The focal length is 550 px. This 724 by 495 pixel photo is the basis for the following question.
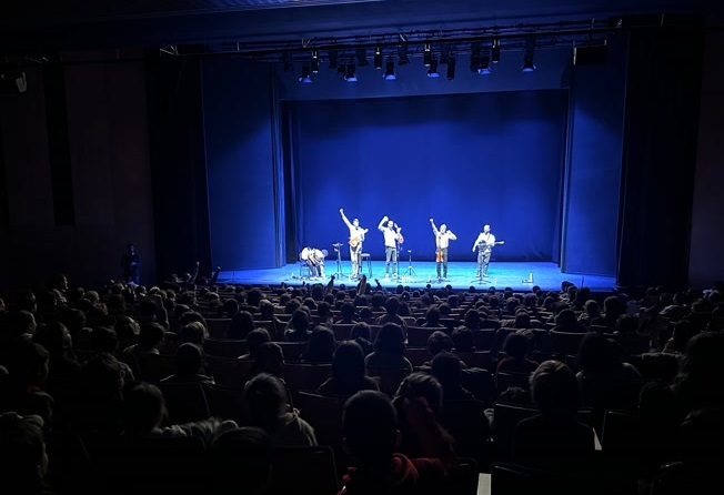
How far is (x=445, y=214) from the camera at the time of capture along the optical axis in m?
19.6

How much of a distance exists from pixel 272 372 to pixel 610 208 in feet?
45.5

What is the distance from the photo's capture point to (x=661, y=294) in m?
10.2

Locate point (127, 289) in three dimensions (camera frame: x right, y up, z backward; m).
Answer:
(-4.43, -0.79, -10.30)

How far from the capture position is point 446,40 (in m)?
10.6

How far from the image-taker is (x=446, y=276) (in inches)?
637

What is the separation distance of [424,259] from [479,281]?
5.02 m

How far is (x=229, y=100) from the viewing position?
16.8 metres

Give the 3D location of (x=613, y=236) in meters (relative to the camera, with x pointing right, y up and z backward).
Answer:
(7.12, 0.30, -15.45)

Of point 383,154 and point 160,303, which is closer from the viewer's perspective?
point 160,303

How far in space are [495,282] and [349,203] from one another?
701 cm

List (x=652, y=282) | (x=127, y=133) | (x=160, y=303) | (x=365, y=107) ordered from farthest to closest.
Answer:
(x=365, y=107), (x=127, y=133), (x=652, y=282), (x=160, y=303)

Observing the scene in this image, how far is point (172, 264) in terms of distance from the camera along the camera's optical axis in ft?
52.8

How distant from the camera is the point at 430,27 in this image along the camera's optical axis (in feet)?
40.0

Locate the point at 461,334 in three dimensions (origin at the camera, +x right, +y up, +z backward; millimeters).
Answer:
(970, -850, -5324)

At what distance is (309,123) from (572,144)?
9.09 m

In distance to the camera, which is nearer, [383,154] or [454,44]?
[454,44]

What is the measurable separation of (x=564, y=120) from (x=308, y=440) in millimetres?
17214

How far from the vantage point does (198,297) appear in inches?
414

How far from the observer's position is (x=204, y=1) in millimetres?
9820

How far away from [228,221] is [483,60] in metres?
9.26

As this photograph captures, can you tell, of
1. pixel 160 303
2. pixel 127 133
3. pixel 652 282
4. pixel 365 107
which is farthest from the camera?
pixel 365 107
